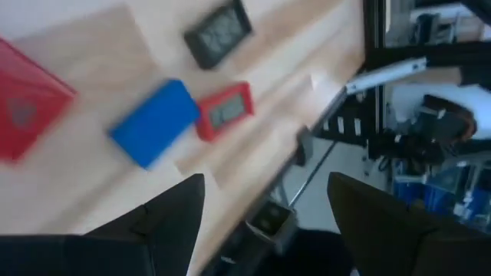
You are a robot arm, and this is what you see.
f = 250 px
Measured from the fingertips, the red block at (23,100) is 122 mm away.
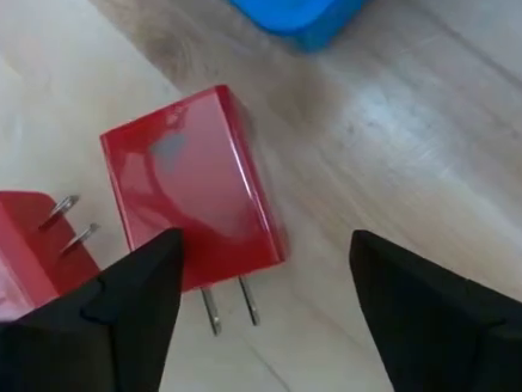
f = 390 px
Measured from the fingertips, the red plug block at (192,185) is 27 mm away.
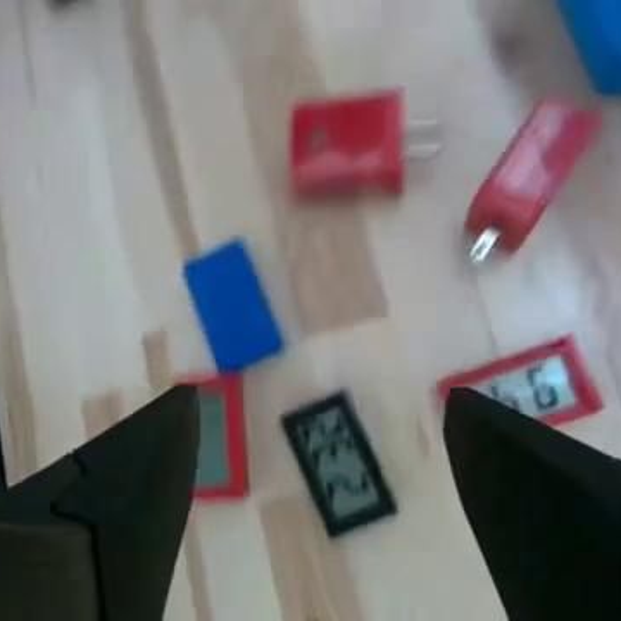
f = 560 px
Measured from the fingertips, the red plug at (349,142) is 194 mm away.
